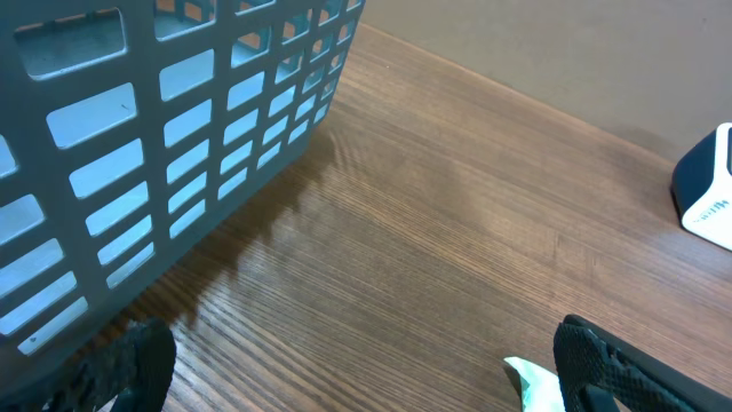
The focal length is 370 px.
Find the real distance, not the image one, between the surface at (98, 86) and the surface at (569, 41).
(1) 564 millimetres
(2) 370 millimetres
(1) 564 millimetres
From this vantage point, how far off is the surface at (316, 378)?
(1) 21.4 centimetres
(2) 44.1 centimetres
(1) 21.4 centimetres
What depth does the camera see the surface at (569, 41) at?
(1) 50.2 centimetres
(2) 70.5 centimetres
(1) 50.2 centimetres
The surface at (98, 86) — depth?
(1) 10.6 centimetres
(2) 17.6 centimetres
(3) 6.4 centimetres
(1) 10.6 centimetres
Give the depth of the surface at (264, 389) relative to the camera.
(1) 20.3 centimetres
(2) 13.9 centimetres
(1) 20.3 centimetres
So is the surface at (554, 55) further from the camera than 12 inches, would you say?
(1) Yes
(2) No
(1) Yes
